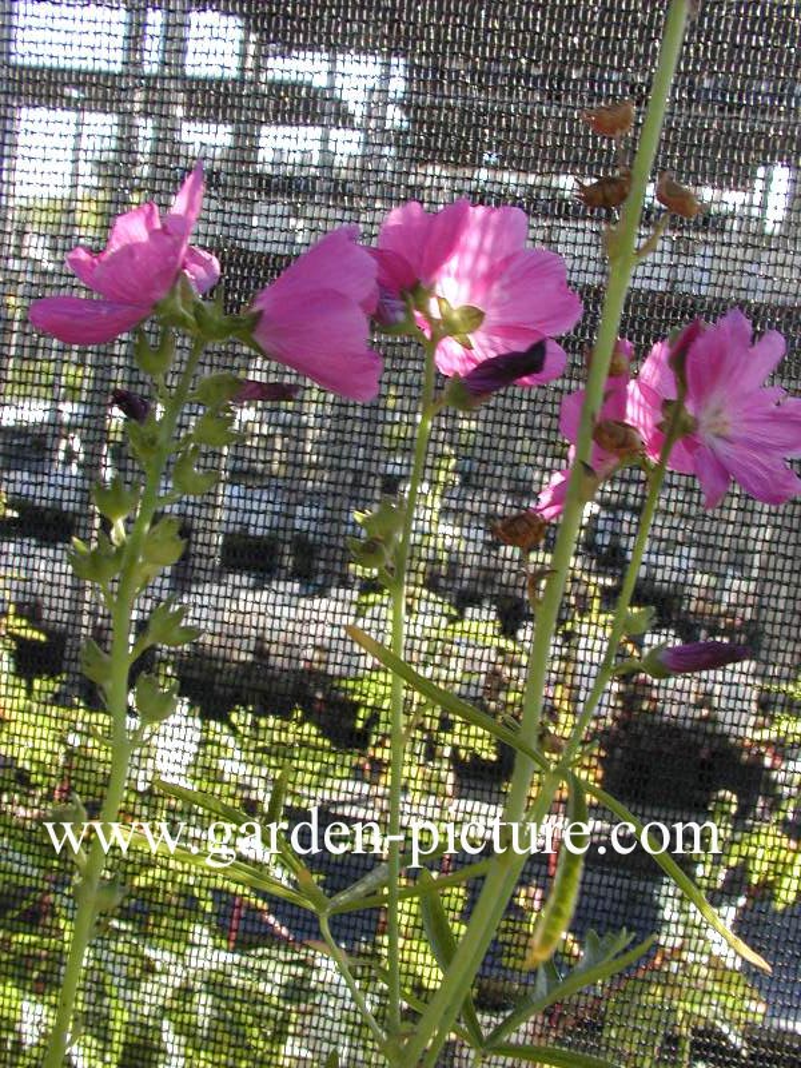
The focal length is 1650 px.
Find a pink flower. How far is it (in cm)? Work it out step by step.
Pixel: (481, 281)
Opposite edges: (390, 214), (564, 353)
Apparent span = sqrt((564 - 390)^2 + (353 - 214)^2) = 223 px
Physical span ≈ 5.2 cm
Distance = focal length * physical span / apparent span = 1650 * 5.2 / 223 = 38.5 cm
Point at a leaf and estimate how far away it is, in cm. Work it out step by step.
Pixel: (445, 696)
Opposite edges: (346, 629), (549, 768)
Apparent span = sqrt((549 - 346)^2 + (768 - 629)^2) = 246 px
Physical span ≈ 5.2 cm
Distance = focal length * physical span / apparent span = 1650 * 5.2 / 246 = 34.9 cm
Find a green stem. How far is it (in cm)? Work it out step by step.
Pixel: (398, 686)
Opposite edges: (393, 1028), (435, 334)
Apparent span = sqrt((435 - 393)^2 + (1028 - 334)^2) = 695 px
Physical span ≈ 16.1 cm
Distance = focal length * physical span / apparent span = 1650 * 16.1 / 695 = 38.2 cm
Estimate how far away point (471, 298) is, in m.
0.388
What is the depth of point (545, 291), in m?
0.387
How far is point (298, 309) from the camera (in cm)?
36.6
